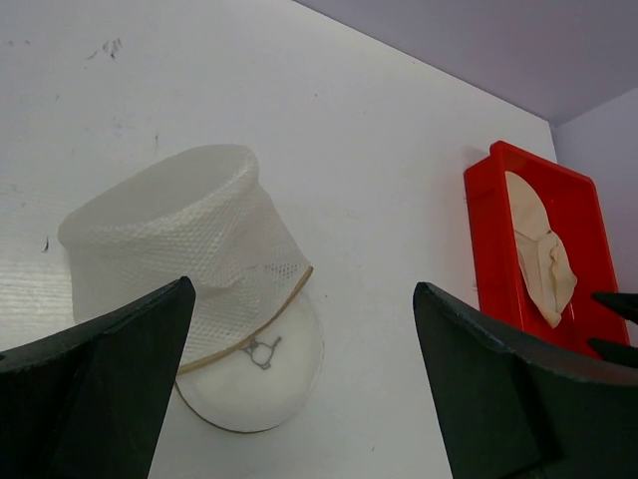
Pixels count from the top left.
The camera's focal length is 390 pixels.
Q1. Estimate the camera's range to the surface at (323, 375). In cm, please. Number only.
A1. 43.0

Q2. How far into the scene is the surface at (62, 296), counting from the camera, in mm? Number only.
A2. 324

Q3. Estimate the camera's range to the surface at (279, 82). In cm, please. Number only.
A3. 49.9

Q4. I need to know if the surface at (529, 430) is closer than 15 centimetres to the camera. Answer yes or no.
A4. Yes

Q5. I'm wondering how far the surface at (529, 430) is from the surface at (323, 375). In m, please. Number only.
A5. 0.380

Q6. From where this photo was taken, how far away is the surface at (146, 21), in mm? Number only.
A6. 424

